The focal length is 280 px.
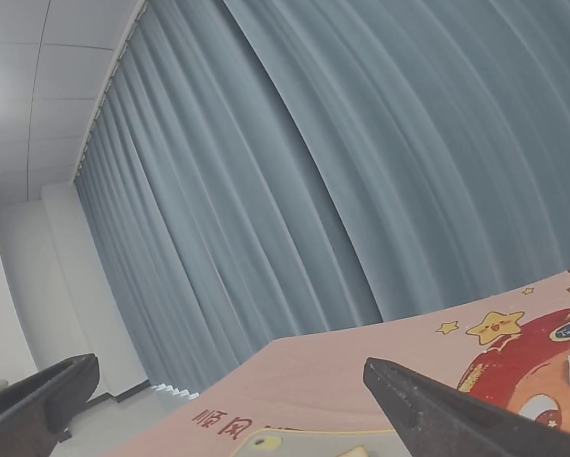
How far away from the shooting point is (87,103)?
6.846 ft

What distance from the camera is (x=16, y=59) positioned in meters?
1.217

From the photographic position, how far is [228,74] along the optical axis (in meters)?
1.245

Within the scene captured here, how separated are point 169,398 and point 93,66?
3.167m

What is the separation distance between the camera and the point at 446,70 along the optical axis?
77.0 cm

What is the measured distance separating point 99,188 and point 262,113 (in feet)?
7.437

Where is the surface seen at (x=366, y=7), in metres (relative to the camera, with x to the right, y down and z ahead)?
(0.314, -0.761, 0.834)

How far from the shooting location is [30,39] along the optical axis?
3.857 ft

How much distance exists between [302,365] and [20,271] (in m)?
3.669

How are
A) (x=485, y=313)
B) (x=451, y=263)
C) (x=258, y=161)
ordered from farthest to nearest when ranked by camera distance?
(x=258, y=161) → (x=451, y=263) → (x=485, y=313)

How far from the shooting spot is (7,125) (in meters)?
1.646

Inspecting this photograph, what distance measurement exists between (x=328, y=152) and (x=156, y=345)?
96.65 inches

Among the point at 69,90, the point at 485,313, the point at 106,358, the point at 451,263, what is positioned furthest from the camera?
the point at 106,358

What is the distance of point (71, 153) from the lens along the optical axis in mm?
2582

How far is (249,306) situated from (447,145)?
121.5cm

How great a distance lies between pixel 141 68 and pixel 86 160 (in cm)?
163.6

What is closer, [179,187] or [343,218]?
[343,218]

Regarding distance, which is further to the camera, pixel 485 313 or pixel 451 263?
pixel 451 263

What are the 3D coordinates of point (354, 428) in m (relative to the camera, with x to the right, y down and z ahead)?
(0.087, 0.227, 0.287)

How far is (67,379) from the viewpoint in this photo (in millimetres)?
64

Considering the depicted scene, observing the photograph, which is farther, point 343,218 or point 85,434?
point 85,434

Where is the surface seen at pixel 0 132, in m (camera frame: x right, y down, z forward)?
(-2.499, -0.868, 1.649)

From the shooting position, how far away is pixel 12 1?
87.3 cm
